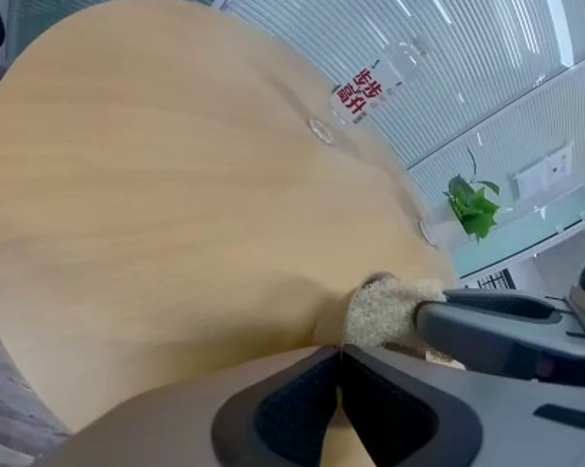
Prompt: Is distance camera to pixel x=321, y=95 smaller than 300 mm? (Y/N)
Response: N

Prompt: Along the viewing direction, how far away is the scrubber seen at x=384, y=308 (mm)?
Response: About 123 mm from the camera.

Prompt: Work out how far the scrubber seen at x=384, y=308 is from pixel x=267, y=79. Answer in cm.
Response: About 39.6 cm, straight-line.

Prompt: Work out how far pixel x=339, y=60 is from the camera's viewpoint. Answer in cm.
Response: I'd estimate 65.9 cm.

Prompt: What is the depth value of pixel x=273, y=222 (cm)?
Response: Its depth is about 19.5 cm.

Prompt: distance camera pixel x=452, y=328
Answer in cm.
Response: Maybe 8.9 cm.

